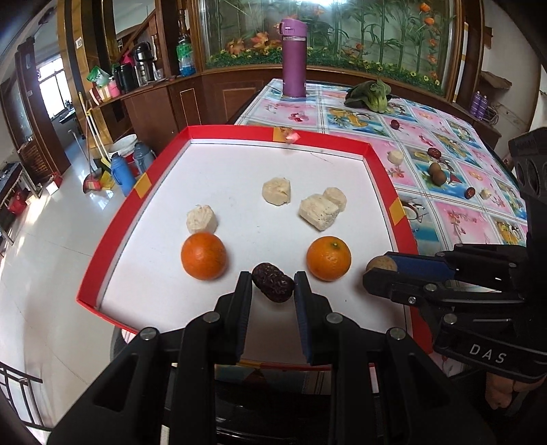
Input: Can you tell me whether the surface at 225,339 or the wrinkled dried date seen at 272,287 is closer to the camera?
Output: surface at 225,339
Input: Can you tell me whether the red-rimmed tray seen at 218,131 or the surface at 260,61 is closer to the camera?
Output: red-rimmed tray seen at 218,131
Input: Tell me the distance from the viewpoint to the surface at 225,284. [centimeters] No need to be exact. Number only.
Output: 15
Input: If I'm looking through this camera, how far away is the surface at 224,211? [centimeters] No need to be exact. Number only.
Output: 19
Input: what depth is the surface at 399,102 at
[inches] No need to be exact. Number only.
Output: 19
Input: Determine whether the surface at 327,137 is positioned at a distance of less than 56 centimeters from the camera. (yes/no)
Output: yes
